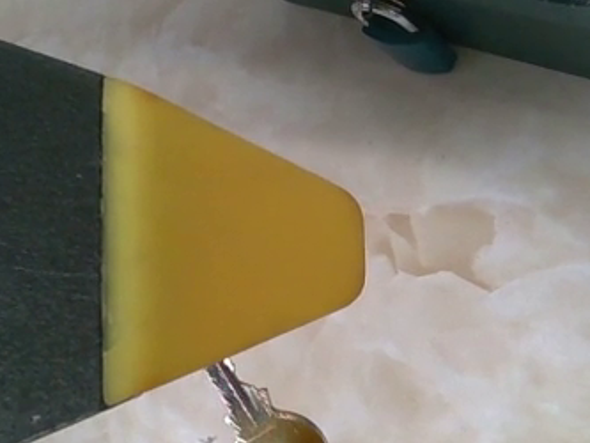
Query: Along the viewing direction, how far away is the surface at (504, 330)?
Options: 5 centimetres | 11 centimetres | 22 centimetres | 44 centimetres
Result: 22 centimetres
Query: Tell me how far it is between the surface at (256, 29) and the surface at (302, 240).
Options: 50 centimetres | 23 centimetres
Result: 23 centimetres
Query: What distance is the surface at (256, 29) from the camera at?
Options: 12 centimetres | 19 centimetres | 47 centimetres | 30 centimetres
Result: 30 centimetres
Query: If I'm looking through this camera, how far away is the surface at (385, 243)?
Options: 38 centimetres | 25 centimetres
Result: 25 centimetres
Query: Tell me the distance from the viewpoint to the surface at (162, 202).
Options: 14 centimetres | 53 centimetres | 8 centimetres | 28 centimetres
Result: 8 centimetres
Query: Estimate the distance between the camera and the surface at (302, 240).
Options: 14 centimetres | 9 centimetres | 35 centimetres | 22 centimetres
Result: 9 centimetres
